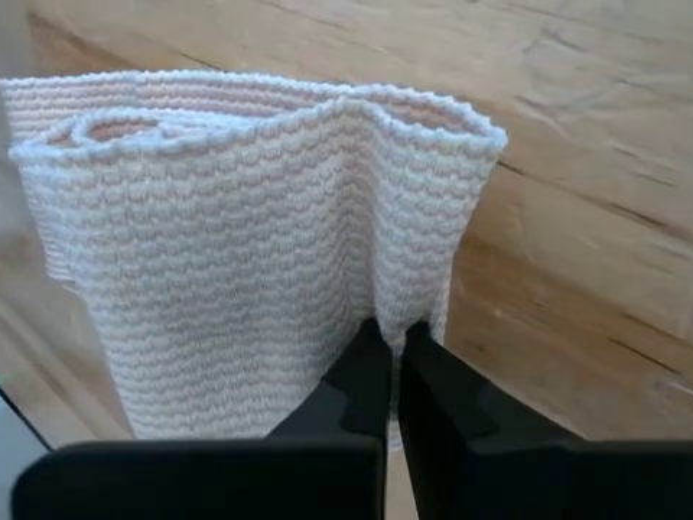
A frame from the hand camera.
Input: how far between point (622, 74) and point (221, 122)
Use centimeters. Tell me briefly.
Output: Approximately 8.2 cm.
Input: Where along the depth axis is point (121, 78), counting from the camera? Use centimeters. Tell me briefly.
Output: 11.6 cm from the camera.
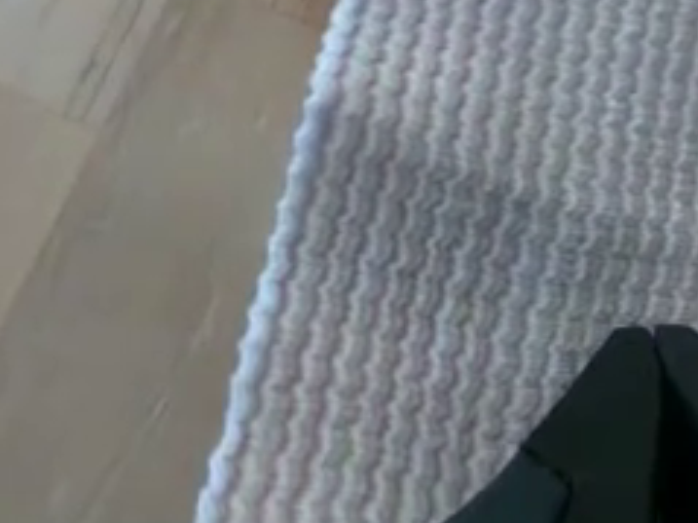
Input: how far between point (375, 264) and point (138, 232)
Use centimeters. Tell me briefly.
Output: Approximately 2.6 cm.
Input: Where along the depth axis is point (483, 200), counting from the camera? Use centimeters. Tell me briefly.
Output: 10.7 cm from the camera.
